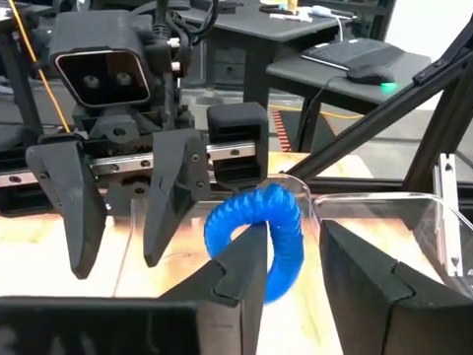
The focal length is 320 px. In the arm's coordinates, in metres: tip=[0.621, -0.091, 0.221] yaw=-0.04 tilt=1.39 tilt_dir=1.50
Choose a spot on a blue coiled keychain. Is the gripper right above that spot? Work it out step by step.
Blue coiled keychain: pixel (286, 237)
Where the gripper would land: (285, 266)
Offset right in the image ≈ -0.001 m
Offset up in the image ≈ 0.005 m
Image right, in the arm's axes = (cos(yaw), sin(yaw)) = (cos(-0.04), sin(-0.04)) = (0.999, -0.040)
Image up, in the arm's axes = (-sin(yaw), cos(yaw)) = (0.040, 0.999)
Move = offset right × image right + offset up × image up = -0.001 × (0.999, -0.040) + 0.005 × (0.040, 0.999) = (-0.001, 0.005) m
Target = tip + move = (0.621, -0.091) + (-0.001, 0.005) = (0.620, -0.086) m
Length of the move = √((-0.001)² + 0.005²) = 0.005 m
Lined up (within 0.02 m)? 0.005 < 0.02, so yes
